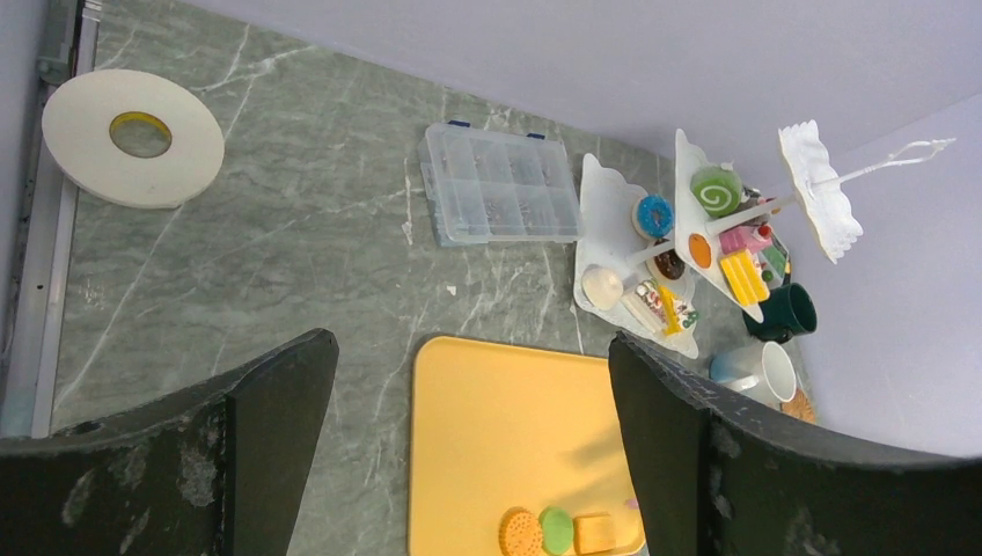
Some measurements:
From this vantage point, how far off is the yellow tray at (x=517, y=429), in cm? Leave out the unit.
Answer: 53
Please say if the yellow tray is on the left or right of the tool.
Answer: right
